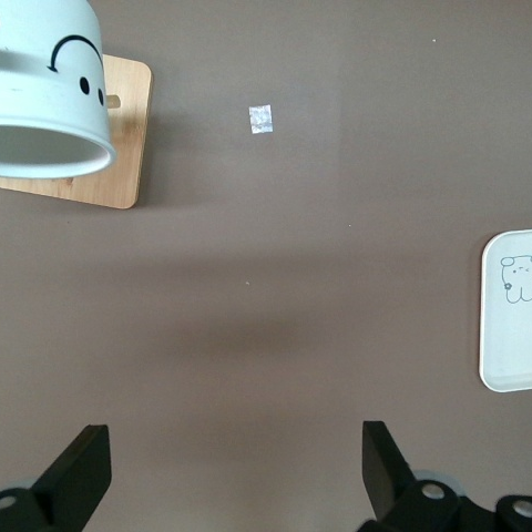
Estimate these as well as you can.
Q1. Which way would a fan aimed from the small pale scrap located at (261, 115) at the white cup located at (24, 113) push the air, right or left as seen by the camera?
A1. Left

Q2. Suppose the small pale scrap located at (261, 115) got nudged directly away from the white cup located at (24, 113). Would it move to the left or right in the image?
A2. Right

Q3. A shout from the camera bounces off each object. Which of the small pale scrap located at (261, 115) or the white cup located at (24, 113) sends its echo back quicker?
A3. The white cup

